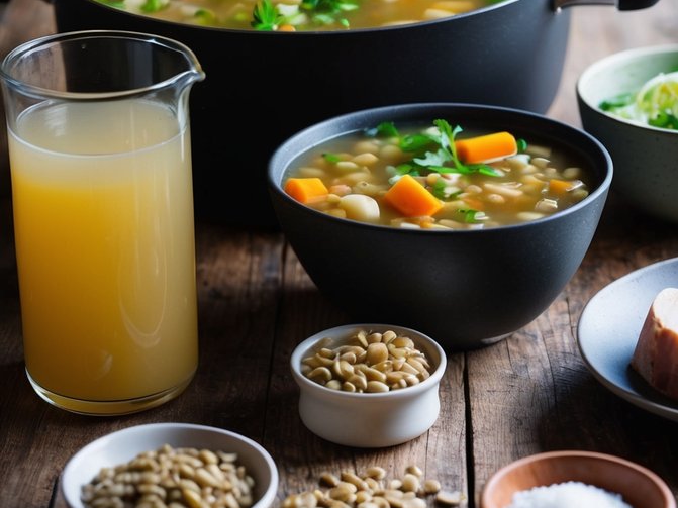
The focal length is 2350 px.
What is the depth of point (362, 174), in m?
1.075
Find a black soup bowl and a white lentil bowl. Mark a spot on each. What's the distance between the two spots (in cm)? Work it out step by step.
Black soup bowl: at (448, 261), depth ≈ 101.7 cm
White lentil bowl: at (149, 442), depth ≈ 98.1 cm
Offset in the image plane ≈ 14.4 cm
Depth offset = 101.7 - 98.1 = 3.6 cm
Total distance = √(offset in the image plane² + depth offset²) = √(14.4² + 3.6²) = 14.8 cm
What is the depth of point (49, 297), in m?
1.020
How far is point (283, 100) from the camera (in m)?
1.117
